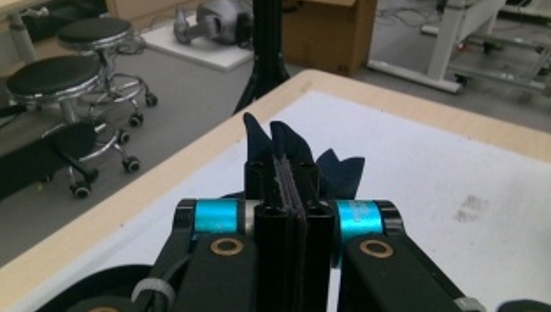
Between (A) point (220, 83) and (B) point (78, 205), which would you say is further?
(A) point (220, 83)

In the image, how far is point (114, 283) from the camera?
333 millimetres

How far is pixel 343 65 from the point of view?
7.070 feet

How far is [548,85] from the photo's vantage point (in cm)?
187.5

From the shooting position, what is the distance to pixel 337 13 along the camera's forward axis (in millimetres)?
2001

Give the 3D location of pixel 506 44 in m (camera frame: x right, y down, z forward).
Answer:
(1.355, -0.657, 2.394)

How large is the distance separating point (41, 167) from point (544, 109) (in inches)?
86.79

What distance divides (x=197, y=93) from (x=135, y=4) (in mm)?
1191

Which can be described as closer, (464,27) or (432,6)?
(464,27)

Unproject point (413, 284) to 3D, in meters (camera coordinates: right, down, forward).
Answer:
(0.022, 0.020, 0.061)

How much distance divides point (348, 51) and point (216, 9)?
0.87 metres

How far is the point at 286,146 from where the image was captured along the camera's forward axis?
114 millimetres

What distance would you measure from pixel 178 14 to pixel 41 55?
931 mm

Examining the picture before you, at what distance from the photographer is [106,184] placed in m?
1.41

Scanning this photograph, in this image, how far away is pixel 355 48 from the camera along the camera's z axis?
2.09m

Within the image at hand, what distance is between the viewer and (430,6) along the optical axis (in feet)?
10.63

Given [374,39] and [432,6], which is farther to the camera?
[432,6]
